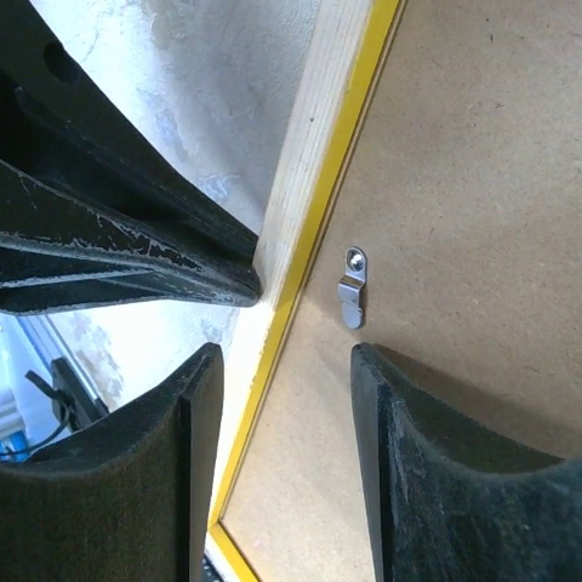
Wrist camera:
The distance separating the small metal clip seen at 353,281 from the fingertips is 27 mm.
